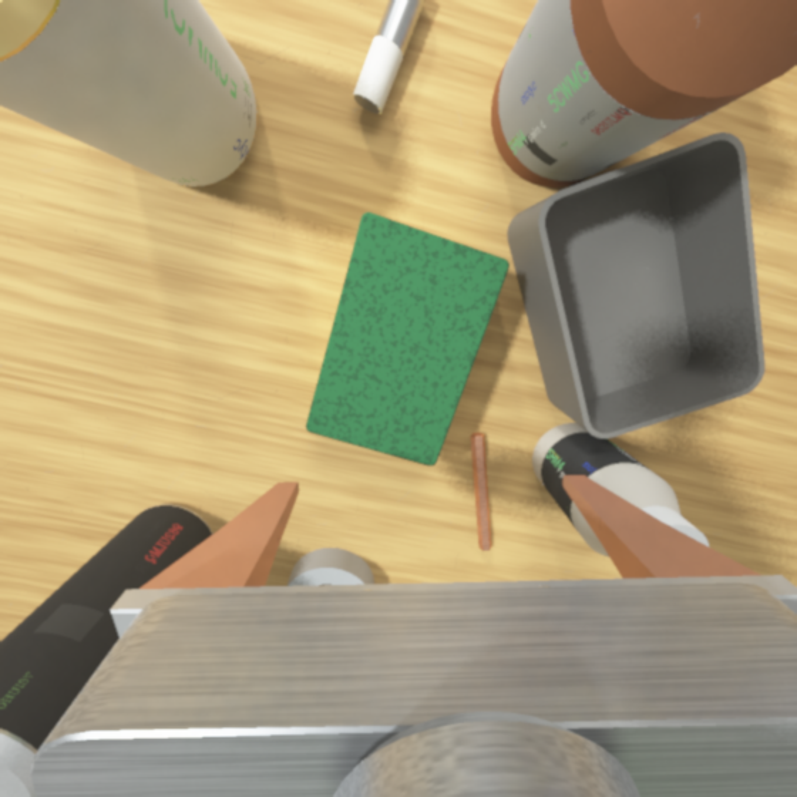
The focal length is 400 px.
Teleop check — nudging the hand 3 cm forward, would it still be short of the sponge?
yes

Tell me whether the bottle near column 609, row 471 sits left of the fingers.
no

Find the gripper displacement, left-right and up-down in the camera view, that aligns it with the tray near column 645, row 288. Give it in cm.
You'd go 12.1 cm to the right and 5.8 cm up.

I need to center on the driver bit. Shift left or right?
right

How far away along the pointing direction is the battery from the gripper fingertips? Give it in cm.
The battery: 9.1 cm.

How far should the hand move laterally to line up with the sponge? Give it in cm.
Close to 0.9 cm to the left.

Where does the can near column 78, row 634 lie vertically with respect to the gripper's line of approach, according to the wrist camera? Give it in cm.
Nudge it 6.7 cm down.

